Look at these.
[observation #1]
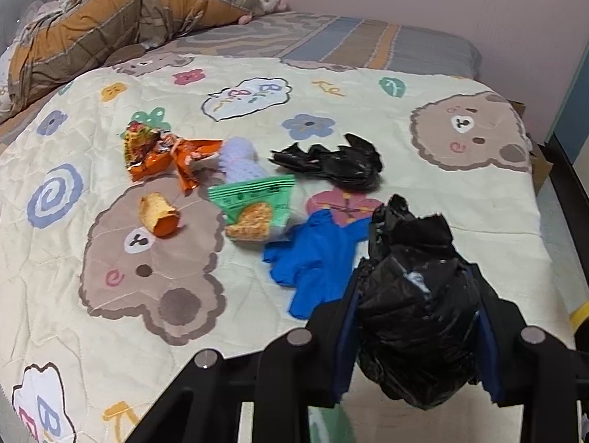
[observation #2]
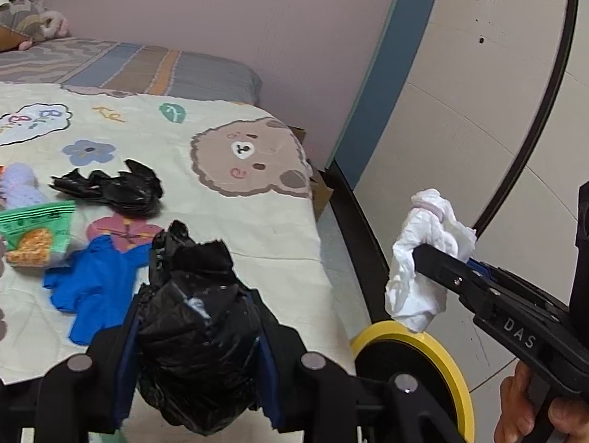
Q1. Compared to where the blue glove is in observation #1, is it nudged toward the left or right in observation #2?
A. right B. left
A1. B

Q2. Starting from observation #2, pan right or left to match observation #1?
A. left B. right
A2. A

